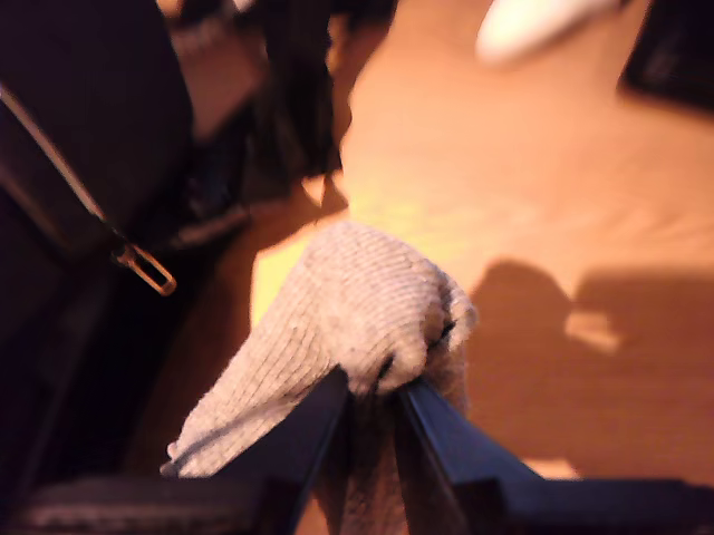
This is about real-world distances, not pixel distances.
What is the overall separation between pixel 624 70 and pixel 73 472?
38.9 cm

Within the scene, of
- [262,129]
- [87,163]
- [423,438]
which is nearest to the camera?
[423,438]

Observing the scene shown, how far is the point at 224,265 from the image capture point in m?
0.34

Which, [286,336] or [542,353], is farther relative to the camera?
[542,353]

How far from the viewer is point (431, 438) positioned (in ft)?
0.29

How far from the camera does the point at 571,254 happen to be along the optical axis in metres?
0.30

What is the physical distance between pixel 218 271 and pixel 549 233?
8.42 inches

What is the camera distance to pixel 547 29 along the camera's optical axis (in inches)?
12.78

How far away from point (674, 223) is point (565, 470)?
0.507 ft

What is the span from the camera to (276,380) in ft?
0.39

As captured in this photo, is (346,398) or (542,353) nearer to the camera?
(346,398)

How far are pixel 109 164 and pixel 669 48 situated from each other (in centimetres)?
31.7

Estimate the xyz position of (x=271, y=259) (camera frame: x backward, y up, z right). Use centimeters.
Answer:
(-33.5, 0.7, -6.2)

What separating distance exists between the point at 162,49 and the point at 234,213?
9.3cm

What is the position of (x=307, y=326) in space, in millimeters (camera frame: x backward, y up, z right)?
(-120, -13, -14)

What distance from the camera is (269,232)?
0.34 m

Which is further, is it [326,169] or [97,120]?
[326,169]

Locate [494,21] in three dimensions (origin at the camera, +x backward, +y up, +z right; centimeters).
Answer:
(-32.5, 16.0, 8.4)

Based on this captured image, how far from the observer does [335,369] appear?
12.2 cm

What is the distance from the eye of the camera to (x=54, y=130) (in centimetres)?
19.9

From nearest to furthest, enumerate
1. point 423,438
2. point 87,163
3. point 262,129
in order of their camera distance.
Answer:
point 423,438
point 87,163
point 262,129

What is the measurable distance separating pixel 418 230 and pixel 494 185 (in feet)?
0.18

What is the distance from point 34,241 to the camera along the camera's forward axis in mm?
202
